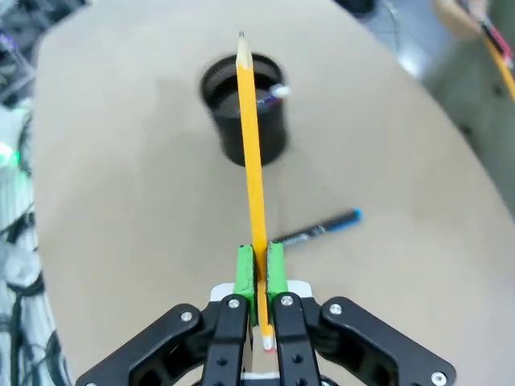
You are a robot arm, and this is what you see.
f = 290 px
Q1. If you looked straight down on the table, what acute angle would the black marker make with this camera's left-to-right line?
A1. 18°

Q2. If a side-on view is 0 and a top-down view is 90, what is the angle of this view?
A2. 68°

